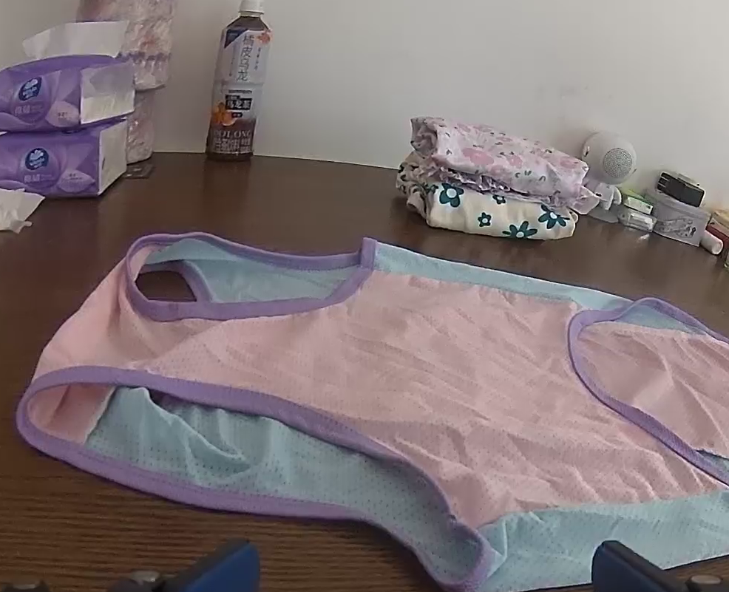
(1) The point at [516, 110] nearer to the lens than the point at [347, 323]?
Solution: Nope
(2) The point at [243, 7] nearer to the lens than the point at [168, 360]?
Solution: Nope
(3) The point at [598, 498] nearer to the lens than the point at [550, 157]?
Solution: Yep
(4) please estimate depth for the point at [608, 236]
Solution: 68.7 centimetres
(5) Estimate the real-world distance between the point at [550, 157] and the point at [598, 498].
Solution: 42.1 centimetres
